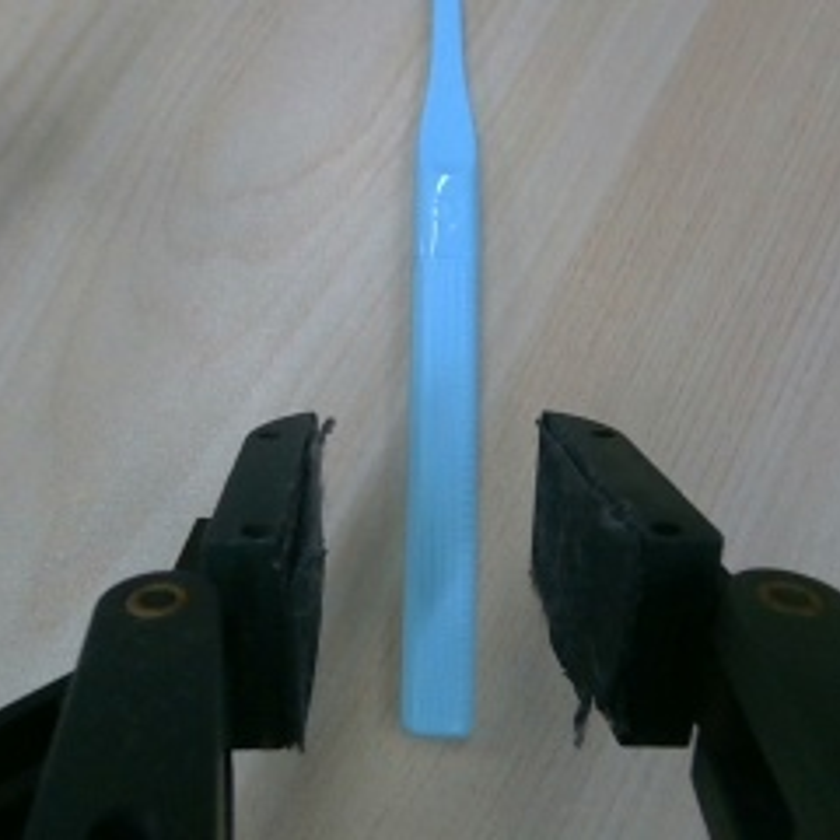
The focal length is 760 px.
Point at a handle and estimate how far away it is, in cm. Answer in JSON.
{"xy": [442, 435], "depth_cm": 13.0}
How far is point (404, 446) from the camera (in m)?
0.136
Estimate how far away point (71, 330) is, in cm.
14.0
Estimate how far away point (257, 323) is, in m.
0.141
